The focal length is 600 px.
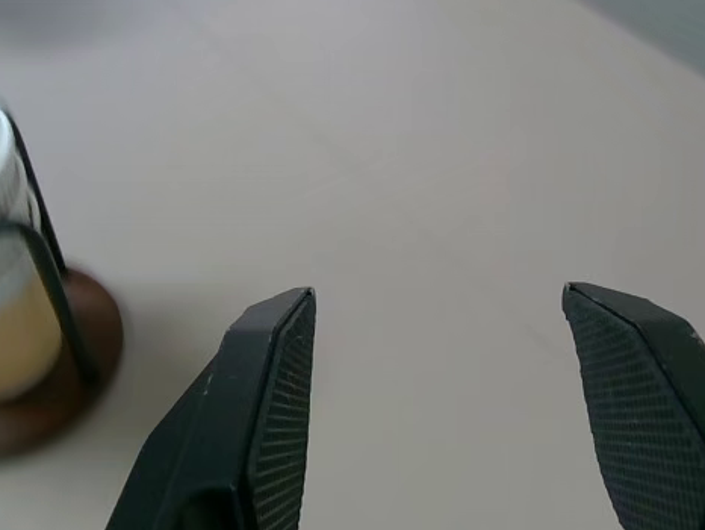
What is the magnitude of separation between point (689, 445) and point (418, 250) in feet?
0.976

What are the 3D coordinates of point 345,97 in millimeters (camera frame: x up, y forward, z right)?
(122, 430, -5)

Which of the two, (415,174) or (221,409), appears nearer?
(221,409)

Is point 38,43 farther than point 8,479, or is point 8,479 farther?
point 38,43

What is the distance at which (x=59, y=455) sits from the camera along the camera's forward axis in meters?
0.266

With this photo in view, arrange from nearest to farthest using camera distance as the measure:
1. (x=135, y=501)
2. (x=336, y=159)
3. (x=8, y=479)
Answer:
1. (x=135, y=501)
2. (x=8, y=479)
3. (x=336, y=159)

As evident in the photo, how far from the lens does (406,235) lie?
0.366 metres

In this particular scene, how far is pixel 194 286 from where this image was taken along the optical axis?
1.048 feet

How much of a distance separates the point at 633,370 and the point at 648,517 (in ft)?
0.058

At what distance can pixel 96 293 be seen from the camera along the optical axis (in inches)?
12.02

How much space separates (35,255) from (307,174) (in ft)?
0.622

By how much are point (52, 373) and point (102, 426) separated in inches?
1.38

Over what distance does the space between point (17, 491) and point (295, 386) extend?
0.755 feet

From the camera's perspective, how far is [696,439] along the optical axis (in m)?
0.064

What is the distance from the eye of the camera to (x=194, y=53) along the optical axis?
43.8 centimetres

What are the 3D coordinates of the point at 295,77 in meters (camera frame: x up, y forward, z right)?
(0.138, 0.435, -0.042)

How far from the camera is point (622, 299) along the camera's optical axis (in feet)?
0.294

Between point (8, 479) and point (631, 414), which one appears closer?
point (631, 414)

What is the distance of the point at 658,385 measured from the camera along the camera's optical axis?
0.071 m

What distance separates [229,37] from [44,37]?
13.1cm

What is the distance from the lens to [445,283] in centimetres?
34.9

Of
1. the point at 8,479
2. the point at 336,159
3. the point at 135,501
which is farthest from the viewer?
the point at 336,159

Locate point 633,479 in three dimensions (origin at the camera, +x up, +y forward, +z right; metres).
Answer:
(-0.028, 0.078, 0.037)
